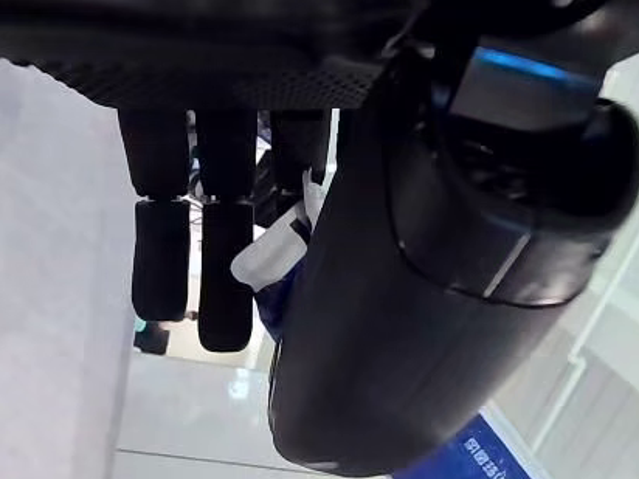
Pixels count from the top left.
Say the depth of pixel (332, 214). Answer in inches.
2.5
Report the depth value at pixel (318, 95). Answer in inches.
3.4
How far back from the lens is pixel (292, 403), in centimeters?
8.0
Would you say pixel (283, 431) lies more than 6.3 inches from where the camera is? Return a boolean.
false
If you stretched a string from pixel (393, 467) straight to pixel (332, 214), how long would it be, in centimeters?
4.7
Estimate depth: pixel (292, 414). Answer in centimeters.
8.0
